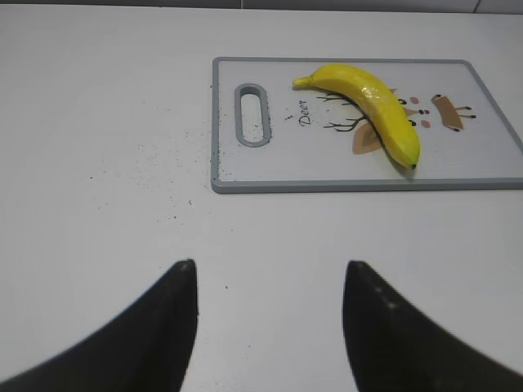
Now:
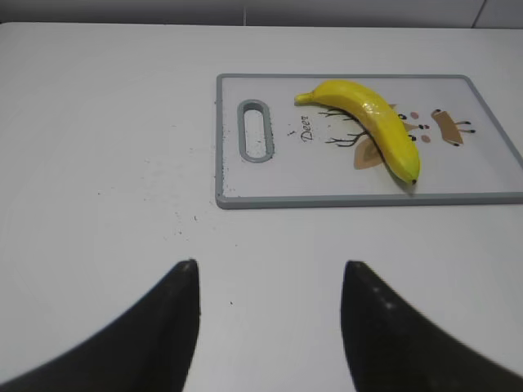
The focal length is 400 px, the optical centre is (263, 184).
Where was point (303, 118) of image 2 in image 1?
[301, 102]
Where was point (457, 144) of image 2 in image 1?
[457, 130]
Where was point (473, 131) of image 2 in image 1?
[474, 117]
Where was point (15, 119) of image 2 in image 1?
[6, 102]
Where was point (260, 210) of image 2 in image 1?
[256, 195]
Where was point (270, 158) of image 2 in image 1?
[268, 142]
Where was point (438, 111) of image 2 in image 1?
[438, 96]
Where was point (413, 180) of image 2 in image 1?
[413, 165]
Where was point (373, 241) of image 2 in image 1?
[371, 226]
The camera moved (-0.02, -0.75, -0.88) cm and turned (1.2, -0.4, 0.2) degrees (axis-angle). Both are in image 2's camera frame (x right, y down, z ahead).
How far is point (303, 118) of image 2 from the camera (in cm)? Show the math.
Same point in image 1: (301, 102)
Lens distortion: small
Without the rotation = (301, 102) rotated by (-1.2, 0.4, -0.2) degrees = (303, 111)
Parallax in y = 111 - 118 = -7 px, too small to triangulate
Depth by eye ≈ 50.9 cm
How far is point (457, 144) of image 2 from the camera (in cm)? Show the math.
Same point in image 1: (457, 130)
Lens distortion: small
Without the rotation = (457, 130) rotated by (-1.2, 0.4, -0.2) degrees = (460, 138)
Parallax in y = 138 - 144 = -6 px, too small to triangulate
Depth by eye ≈ 48.6 cm
